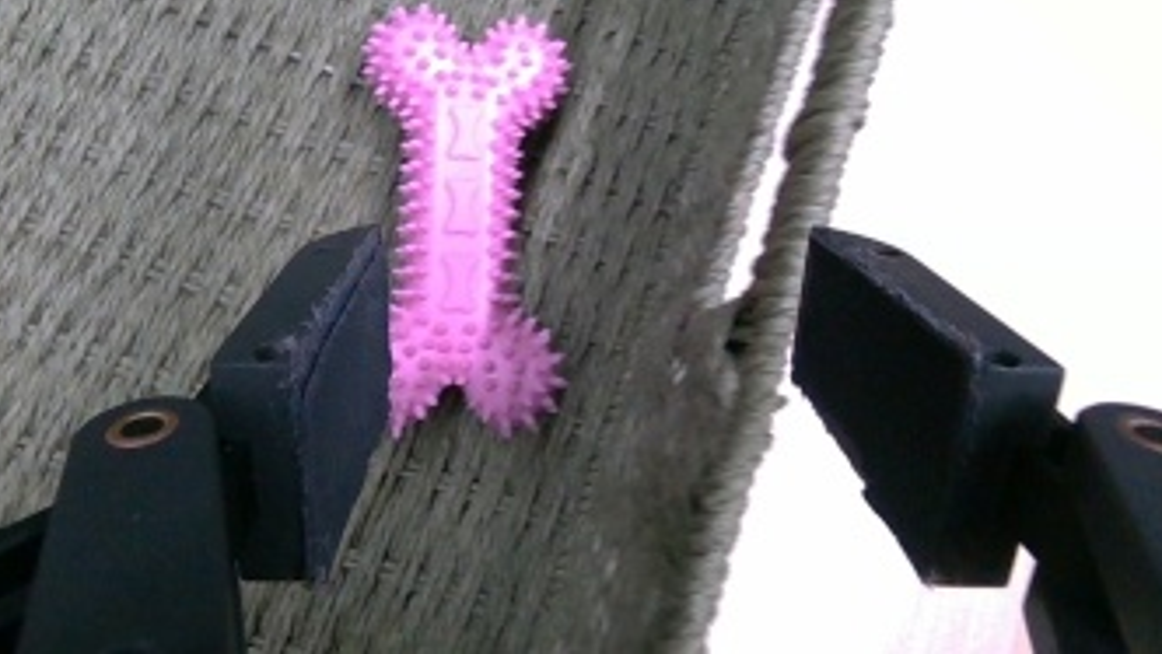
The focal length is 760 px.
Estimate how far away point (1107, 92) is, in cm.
26.7
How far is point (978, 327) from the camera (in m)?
0.073
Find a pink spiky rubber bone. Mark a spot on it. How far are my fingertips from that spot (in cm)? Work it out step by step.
Where the fingertips would meet: at (593, 285), depth ≈ 11.4 cm
Pink spiky rubber bone: at (463, 215), depth ≈ 20.2 cm
Forward = object depth − fingertip depth = 20.2 − 11.4 = 8.8 cm
Right of the fingertips ≈ -2.7 cm
Down from the fingertips ≈ -1.3 cm
Straight-line distance = √(forward² + right² + down²) = √(8.8² + (-2.7)² + (-1.3)²) = 9.3 cm
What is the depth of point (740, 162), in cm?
17.2
